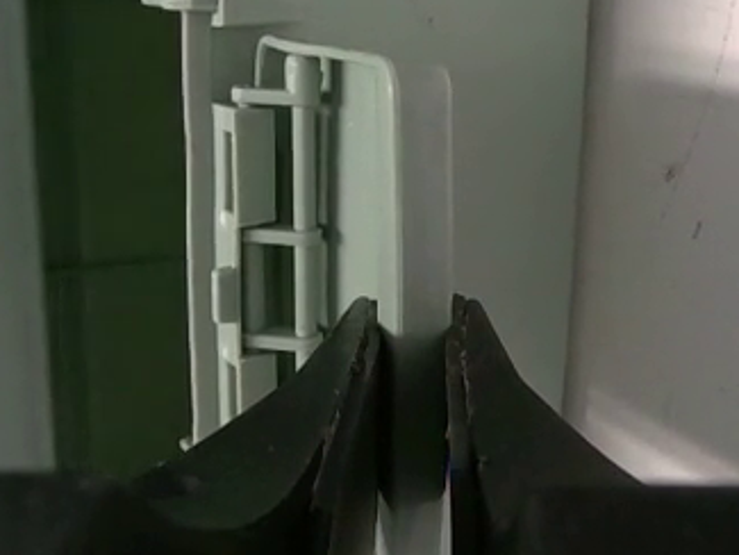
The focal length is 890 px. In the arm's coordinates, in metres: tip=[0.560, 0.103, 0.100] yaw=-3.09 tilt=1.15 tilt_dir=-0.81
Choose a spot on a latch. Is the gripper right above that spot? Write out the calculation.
Latch: pixel (328, 194)
Spot straight below the gripper: (736, 271)
Gap right in the image ≈ -0.014 m
Gap up in the image ≈ 0.020 m
Image right, in the arm's axes = (cos(yaw), sin(yaw)) = (cos(-3.09), sin(-3.09)) = (-0.999, -0.052)
Image up, in the arm's axes = (-sin(yaw), cos(yaw)) = (0.052, -0.999)
Move = gap right × image right + gap up × image up = -0.014 × (-0.999, -0.052) + 0.020 × (0.052, -0.999) = (0.015, -0.019) m
New position = tip + move = (0.560, 0.103) + (0.015, -0.019) = (0.575, 0.084) m
Length of the move = √(0.015² + (-0.019)²) = 0.024 m
Lined up (within 0.02 m)? 0.024 ≥ 0.02, so no
